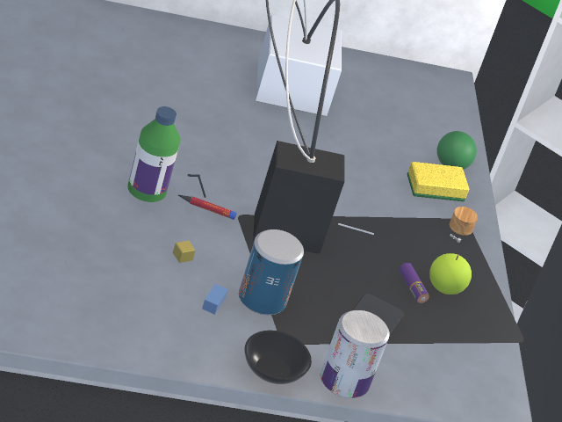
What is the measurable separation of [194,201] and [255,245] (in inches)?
9.08

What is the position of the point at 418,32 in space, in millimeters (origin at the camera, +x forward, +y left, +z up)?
(3262, -247, 319)

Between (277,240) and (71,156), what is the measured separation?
0.407 m

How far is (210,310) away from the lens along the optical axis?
2649 millimetres

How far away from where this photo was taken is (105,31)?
3.134m

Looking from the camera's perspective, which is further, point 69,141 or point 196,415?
point 196,415

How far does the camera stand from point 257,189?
290.0 cm

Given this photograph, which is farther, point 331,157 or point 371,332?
point 331,157

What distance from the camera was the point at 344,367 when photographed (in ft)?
8.347

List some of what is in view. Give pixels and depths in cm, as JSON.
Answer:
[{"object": "battery", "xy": [414, 283], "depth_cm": 278.5}, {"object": "bowl", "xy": [277, 357], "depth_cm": 260.6}]

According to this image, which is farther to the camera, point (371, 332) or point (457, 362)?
point (457, 362)

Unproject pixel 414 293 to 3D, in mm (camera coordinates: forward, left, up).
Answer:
(2777, -205, -126)

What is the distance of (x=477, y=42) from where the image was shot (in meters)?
3.278

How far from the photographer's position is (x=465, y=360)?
2708 mm

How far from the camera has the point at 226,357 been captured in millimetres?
2587

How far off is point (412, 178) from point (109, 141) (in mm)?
504

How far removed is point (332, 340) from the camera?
2559mm

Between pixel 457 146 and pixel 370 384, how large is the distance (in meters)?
0.587
